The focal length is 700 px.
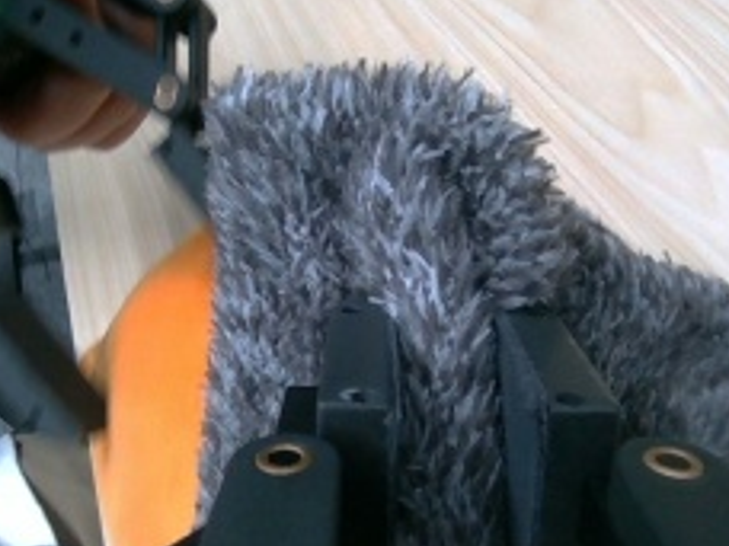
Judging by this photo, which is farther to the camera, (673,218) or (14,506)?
(14,506)

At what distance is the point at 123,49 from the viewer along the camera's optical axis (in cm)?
14.5

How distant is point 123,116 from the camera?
21.7cm

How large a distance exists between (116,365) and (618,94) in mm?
206

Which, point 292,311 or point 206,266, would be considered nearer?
point 292,311

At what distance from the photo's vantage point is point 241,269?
0.096 meters

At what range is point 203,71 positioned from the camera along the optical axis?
156mm

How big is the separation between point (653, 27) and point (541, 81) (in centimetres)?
4.7

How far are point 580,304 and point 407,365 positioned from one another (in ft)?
0.086

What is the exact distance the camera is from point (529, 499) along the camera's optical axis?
74 millimetres

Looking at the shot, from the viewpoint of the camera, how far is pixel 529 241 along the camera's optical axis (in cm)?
8.8

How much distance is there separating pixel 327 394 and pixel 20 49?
137 millimetres

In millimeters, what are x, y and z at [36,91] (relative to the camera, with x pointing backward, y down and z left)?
(-191, -50, 89)

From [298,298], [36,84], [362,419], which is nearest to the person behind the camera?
[362,419]

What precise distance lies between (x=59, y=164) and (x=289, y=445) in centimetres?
33.8

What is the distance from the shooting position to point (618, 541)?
6.5 centimetres

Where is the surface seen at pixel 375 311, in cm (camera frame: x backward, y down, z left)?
(-9.0, 0.5, -0.1)

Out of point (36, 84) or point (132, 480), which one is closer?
point (132, 480)

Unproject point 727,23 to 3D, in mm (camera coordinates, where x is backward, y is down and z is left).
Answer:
(-263, -94, -137)

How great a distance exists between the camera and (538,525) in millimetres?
73

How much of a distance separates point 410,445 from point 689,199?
0.185 metres

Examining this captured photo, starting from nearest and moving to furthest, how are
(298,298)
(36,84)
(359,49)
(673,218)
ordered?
1. (298,298)
2. (36,84)
3. (673,218)
4. (359,49)

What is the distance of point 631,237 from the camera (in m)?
0.231
